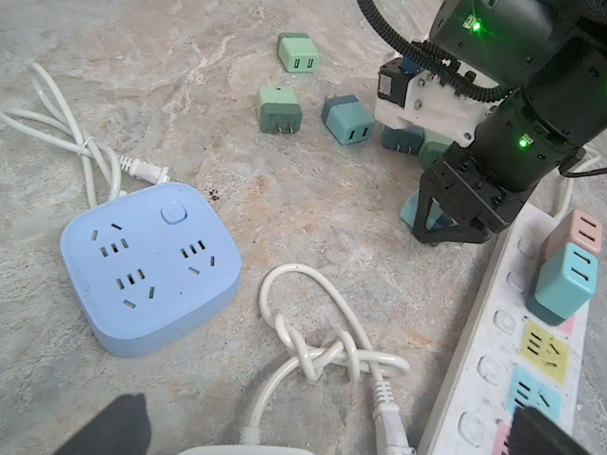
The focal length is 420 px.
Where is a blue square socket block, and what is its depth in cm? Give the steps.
Position in the image: (567, 278)
Edge pixels: (544, 320), (584, 250)
Size in pixels = sqrt((584 - 544)^2 + (320 - 250)^2) = 81 px
Physical size: about 5.8 cm
Depth = focal length * physical size / size in pixels = 420 * 5.8 / 81 = 30.1 cm
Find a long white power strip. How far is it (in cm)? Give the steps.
Position in the image: (517, 358)
Edge pixels: (451, 362), (574, 409)
Size in pixels = sqrt((574 - 451)^2 + (409 - 362)^2) = 132 px
Physical size: about 8.5 cm
Depth = focal length * physical size / size in pixels = 420 * 8.5 / 132 = 27.0 cm
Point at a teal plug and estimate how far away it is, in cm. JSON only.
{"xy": [297, 50], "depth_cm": 50.5}
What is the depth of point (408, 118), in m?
0.339
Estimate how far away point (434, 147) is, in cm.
44.2
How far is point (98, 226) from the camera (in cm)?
27.9
